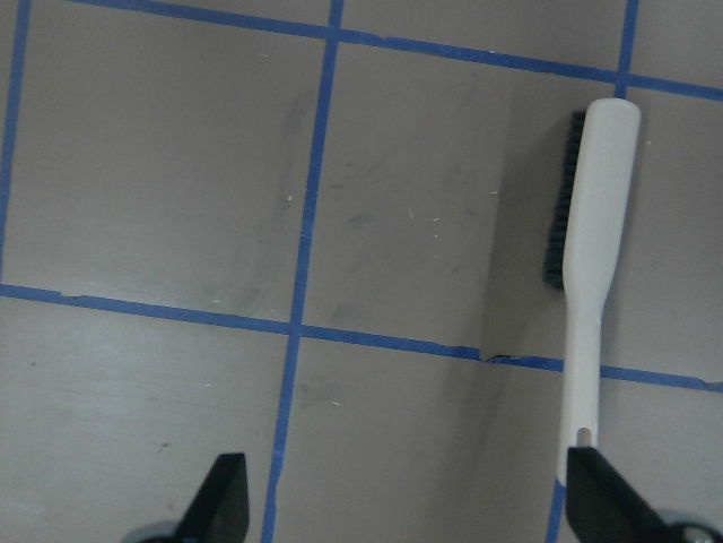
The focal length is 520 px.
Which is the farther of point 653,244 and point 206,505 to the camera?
point 653,244

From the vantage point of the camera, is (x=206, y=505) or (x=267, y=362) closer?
(x=206, y=505)

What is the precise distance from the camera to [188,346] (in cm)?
42.6

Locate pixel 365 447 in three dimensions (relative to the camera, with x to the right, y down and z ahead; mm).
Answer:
(2, 144, 435)

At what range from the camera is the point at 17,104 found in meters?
0.41

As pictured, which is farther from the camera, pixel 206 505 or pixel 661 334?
pixel 661 334

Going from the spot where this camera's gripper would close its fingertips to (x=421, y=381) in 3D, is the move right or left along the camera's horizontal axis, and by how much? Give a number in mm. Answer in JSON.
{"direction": "right", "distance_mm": 36}

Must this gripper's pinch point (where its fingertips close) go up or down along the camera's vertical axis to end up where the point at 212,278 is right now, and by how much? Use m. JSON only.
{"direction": "up", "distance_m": 0.053}

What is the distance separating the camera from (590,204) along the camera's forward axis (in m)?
0.37

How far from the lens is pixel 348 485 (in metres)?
0.44

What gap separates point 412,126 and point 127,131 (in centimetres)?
22.6

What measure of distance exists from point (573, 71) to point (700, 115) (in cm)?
11.2

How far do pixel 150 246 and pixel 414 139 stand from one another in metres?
0.23

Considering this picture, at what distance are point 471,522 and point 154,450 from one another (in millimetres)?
271

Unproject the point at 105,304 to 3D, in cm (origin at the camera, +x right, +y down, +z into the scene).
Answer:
(-20.7, 2.5, 42.2)

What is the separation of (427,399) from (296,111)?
0.26 m

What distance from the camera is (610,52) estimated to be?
1.372ft

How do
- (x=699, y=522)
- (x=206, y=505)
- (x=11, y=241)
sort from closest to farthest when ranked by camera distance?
(x=206, y=505), (x=11, y=241), (x=699, y=522)

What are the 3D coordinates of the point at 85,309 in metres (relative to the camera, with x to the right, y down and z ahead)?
(-0.223, 0.029, 0.422)

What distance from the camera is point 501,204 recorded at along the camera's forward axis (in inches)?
16.73

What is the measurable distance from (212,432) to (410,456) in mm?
164

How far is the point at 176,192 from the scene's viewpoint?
0.42 meters

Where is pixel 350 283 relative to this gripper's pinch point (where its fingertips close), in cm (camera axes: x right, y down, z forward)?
(-2.2, -5.0, 26.6)

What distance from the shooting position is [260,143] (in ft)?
1.37

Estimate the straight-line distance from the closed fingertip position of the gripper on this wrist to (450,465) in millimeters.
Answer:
302

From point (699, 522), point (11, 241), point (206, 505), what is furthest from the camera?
point (699, 522)

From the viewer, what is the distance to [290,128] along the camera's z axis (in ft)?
1.37
